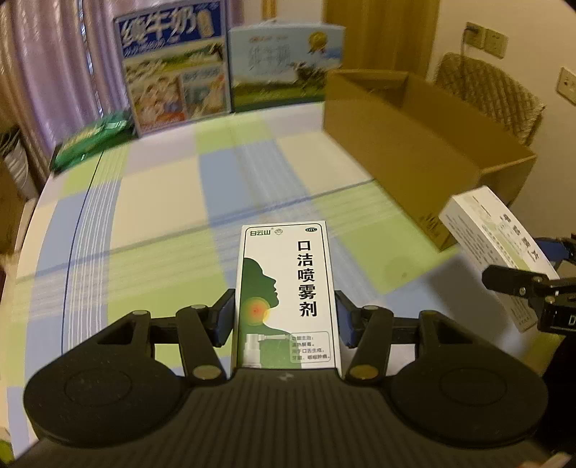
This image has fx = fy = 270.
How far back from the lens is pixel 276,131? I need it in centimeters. Pixel 276,131 sits about 50.9 cm away.
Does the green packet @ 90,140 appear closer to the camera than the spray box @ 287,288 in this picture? Nope.
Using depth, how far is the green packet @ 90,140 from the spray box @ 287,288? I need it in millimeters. approx 552 mm
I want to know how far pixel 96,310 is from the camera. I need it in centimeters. It's 24.7 cm away.
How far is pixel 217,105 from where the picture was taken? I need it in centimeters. 53.1 cm.
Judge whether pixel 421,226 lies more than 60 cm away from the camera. Nope.
